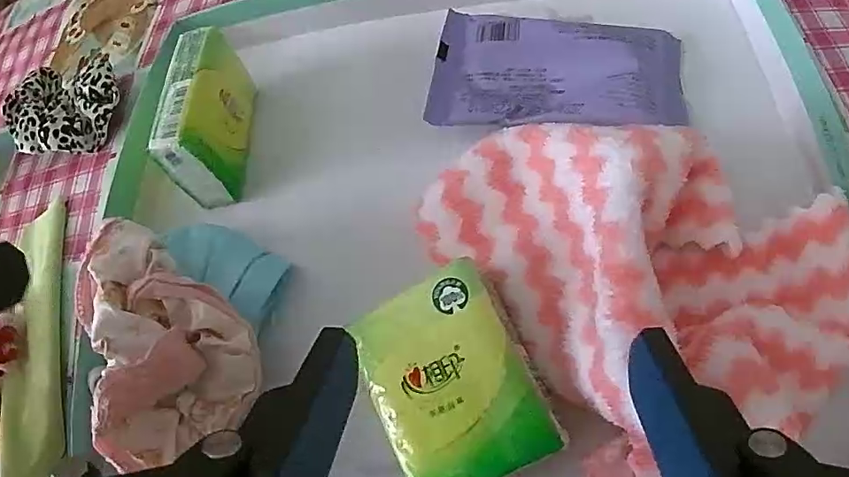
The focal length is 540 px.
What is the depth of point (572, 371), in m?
0.14
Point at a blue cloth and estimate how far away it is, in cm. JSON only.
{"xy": [240, 269], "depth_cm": 17.9}
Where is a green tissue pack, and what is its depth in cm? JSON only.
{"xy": [457, 380], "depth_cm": 14.3}
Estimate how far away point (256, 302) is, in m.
0.18
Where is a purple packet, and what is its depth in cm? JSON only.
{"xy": [559, 79], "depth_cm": 20.1}
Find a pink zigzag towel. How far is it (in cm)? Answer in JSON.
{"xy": [625, 229], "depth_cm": 13.8}
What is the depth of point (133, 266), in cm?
15.2
